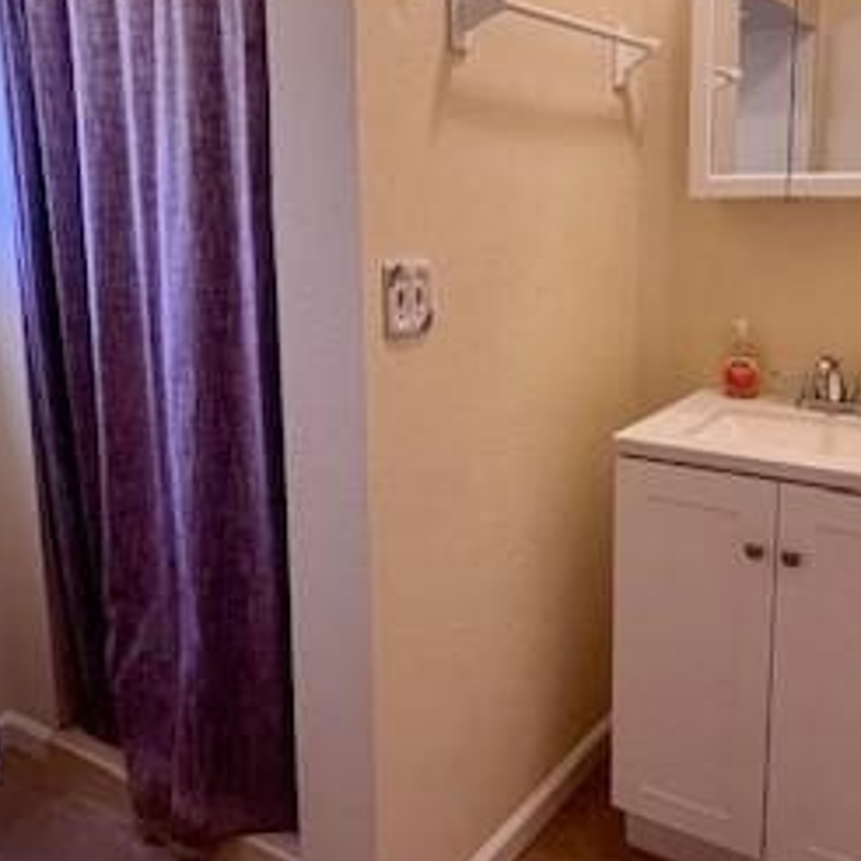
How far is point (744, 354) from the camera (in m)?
2.033
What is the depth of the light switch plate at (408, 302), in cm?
141.2
